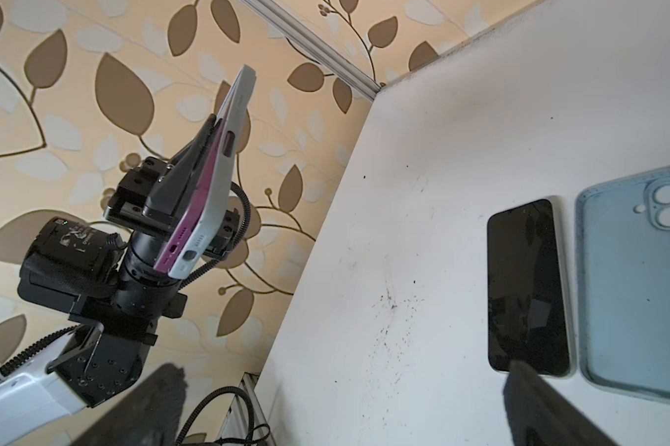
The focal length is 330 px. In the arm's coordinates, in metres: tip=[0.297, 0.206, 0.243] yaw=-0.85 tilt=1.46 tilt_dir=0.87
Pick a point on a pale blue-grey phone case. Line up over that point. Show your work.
Pale blue-grey phone case: pixel (651, 352)
Spot straight below the gripper: below the image
Error right in the image ~ 0.037 m
Error up in the image ~ 0.067 m
Image right, in the arm's axes = (cos(yaw), sin(yaw)) = (cos(-0.85), sin(-0.85)) = (0.660, -0.751)
Image up, in the arm's axes = (-sin(yaw), cos(yaw)) = (0.751, 0.660)
Move = error right * image right + error up * image up = 0.037 * (0.660, -0.751) + 0.067 * (0.751, 0.660) = (0.075, 0.016) m
New position = tip + move = (0.297, 0.206) + (0.075, 0.016) = (0.372, 0.222) m
Distance to move = sqrt(0.075**2 + 0.016**2) = 0.077 m
Lined up before moving (within 0.02 m)? 0.077 >= 0.02, so no
